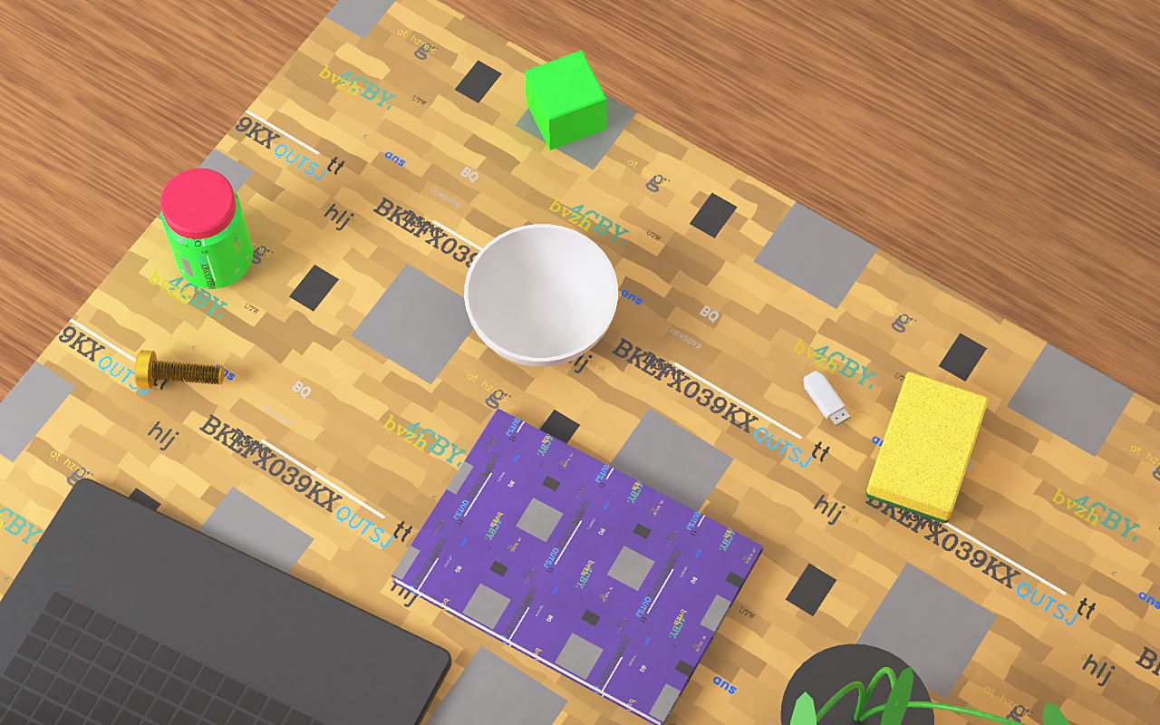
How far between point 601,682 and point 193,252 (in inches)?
18.46

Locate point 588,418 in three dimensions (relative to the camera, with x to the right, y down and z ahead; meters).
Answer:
(0.007, 0.044, 1.831)

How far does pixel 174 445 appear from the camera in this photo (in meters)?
1.82

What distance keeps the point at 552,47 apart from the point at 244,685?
1.39 m

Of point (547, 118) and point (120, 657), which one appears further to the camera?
point (547, 118)

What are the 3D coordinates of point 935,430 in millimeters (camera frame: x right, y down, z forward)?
(278, 53, 1794)

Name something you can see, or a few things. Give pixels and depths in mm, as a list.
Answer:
- book [578, 566]: 1761 mm
- bolt [173, 371]: 1827 mm

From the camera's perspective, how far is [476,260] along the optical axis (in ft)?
6.03

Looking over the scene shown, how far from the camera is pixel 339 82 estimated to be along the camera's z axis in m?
1.97

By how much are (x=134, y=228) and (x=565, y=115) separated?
107.1 centimetres

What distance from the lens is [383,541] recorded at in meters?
1.79

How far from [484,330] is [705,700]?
0.34 metres

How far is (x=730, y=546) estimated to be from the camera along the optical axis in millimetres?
1768

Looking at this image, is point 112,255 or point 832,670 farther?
point 112,255

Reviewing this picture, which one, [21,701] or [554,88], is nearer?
[21,701]

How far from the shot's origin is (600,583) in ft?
5.76

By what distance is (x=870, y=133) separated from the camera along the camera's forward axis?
2875mm

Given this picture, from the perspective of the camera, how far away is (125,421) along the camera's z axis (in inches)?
72.07
